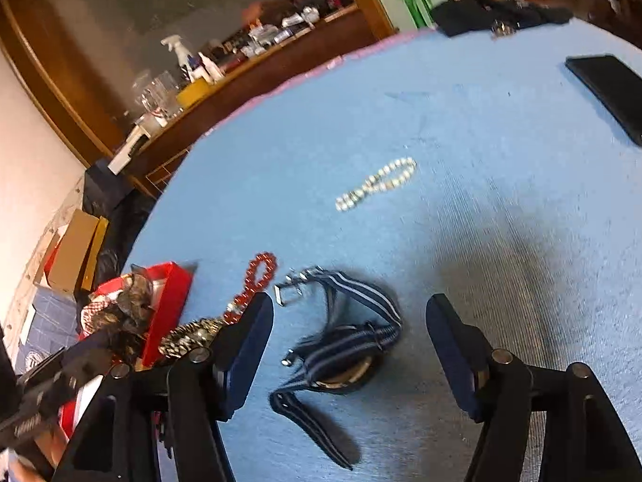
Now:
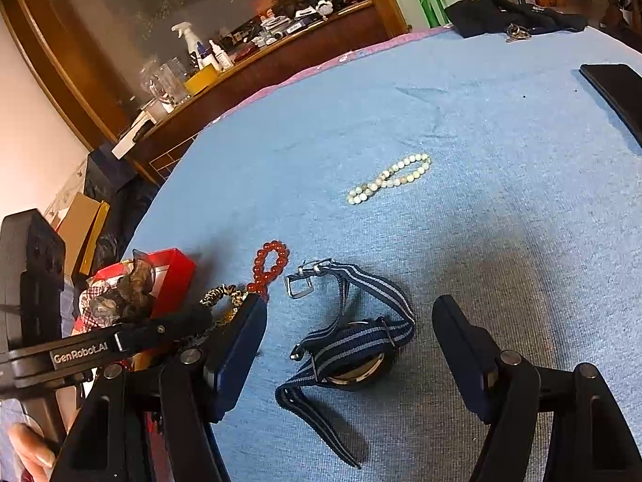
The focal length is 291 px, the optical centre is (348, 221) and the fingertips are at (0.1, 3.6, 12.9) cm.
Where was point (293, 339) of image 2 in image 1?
[285, 345]
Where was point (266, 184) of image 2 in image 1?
[256, 195]
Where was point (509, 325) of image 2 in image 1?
[496, 324]
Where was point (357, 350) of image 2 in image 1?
[345, 354]
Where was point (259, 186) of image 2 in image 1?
[250, 198]
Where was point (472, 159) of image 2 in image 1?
[457, 160]
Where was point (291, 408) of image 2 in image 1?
[285, 413]
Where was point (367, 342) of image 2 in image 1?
[355, 346]
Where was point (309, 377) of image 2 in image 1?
[301, 382]
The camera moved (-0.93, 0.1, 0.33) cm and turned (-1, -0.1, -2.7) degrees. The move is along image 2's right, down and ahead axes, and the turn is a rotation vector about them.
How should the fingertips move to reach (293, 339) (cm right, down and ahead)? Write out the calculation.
In image 1: (285, 345)
Lens distortion: too large to triangulate
Estimated depth ≈ 17.6 cm
Right of the camera ≈ -3.6 cm
Down from the camera ≈ 7.6 cm
Offset = (right, down, depth) − fingertips = (-3.6, 7.6, 17.6) − (0.1, 3.6, 12.9) = (-3.7, 4.0, 4.7) cm
Between the fingers? no
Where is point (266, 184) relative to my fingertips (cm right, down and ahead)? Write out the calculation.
In image 1: (256, 195)
Lens distortion: small
Without the rotation = (256, 195) rotated by (1, 0.1, 2.7) degrees = (258, 186)
Disparity in x = 258 − 266 = -8 px, too small to triangulate
Estimated depth ≈ 31.8 cm
Right of the camera ≈ -9.4 cm
Down from the camera ≈ -4.2 cm
Offset = (right, down, depth) − fingertips = (-9.4, -4.2, 31.8) − (0.1, 3.6, 12.9) = (-9.5, -7.8, 18.9) cm
Between the fingers? no
